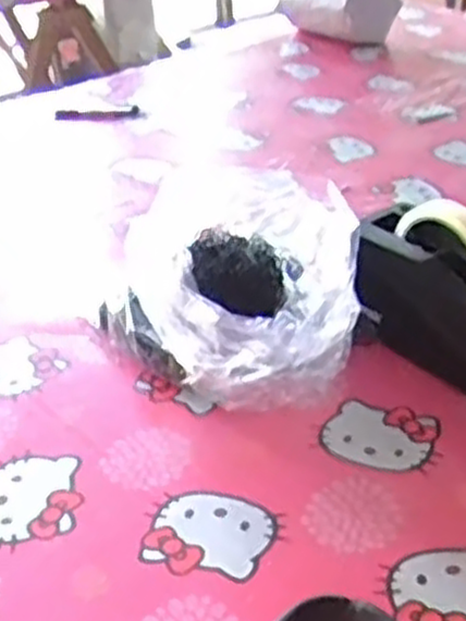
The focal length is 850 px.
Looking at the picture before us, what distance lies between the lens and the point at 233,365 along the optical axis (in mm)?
614

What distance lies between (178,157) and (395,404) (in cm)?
57.3

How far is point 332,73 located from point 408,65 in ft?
0.439

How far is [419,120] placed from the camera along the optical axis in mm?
1198

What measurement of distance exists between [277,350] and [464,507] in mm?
165

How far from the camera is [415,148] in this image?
3.730 feet

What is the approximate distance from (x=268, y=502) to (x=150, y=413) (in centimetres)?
13.4

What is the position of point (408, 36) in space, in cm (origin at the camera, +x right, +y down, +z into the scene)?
(30.6, -47.9, 150.3)

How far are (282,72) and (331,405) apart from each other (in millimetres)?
830

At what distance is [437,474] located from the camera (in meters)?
0.596

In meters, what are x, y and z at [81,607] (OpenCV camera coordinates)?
(-0.093, 0.182, 0.508)

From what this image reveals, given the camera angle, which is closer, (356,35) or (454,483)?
(454,483)

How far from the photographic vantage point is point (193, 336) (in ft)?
2.066

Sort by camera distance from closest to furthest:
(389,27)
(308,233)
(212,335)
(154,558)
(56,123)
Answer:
1. (154,558)
2. (212,335)
3. (308,233)
4. (56,123)
5. (389,27)

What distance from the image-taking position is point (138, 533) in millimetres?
556

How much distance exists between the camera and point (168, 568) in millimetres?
531

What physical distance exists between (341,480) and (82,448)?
0.634ft

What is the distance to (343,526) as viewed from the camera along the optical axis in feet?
1.839

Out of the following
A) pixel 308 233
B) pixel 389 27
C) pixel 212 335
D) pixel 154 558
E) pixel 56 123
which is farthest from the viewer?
pixel 389 27

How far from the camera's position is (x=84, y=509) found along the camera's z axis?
22.64 inches

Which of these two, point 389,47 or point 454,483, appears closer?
point 454,483

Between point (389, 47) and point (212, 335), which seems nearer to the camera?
point (212, 335)

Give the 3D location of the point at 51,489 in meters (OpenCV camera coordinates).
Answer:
(-0.129, 0.128, 0.593)
